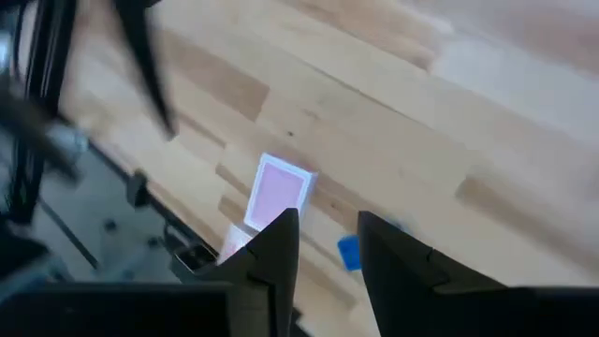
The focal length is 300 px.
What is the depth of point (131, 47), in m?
0.12
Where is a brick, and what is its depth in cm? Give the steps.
Position in the image: (348, 252)
Opposite edges: (347, 235), (350, 270)
Size in pixels = √((350 − 347)² + (270 − 235)²) = 35 px
True size ≈ 3.6 cm
Distance = focal length × true size / size in pixels = 300 × 3.6 / 35 = 30.9 cm
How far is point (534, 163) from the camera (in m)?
0.25
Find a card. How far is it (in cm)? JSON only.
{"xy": [278, 190], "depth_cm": 34.2}
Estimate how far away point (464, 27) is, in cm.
26.3
